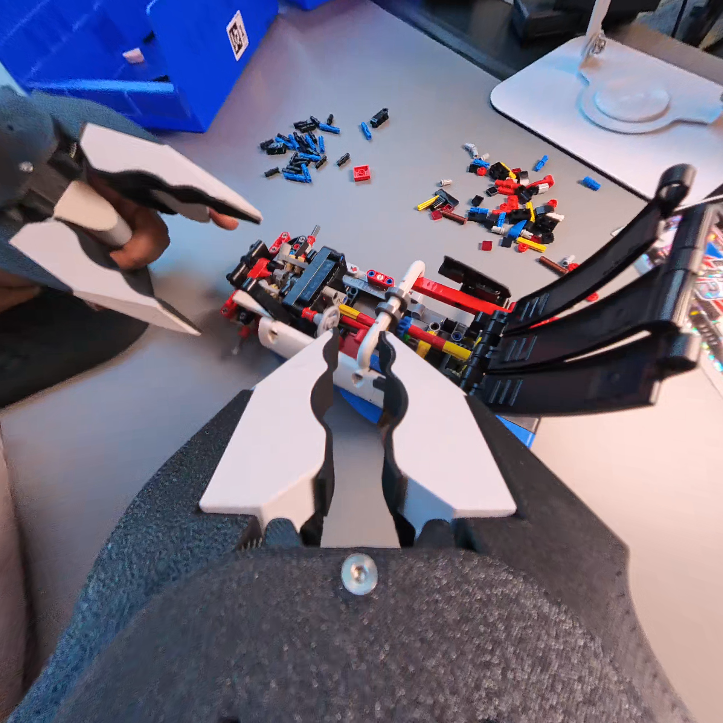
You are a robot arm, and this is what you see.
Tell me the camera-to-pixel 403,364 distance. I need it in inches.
approx. 4.3in
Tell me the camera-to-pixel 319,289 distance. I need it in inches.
approx. 7.9in
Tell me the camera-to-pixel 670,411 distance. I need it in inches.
approx. 7.9in
